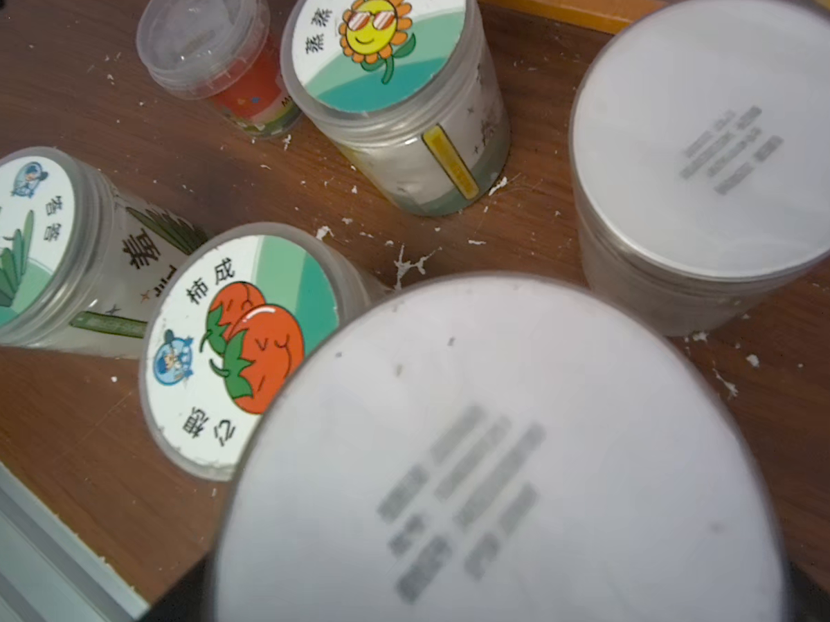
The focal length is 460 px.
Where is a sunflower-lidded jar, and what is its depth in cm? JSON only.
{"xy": [385, 52], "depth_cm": 19.1}
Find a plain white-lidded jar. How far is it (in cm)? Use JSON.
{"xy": [736, 127], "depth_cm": 13.7}
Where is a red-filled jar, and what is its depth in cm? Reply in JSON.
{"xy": [205, 41], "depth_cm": 25.1}
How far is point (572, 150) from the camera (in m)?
0.151
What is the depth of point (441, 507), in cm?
7.3
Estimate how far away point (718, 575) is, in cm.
6.7
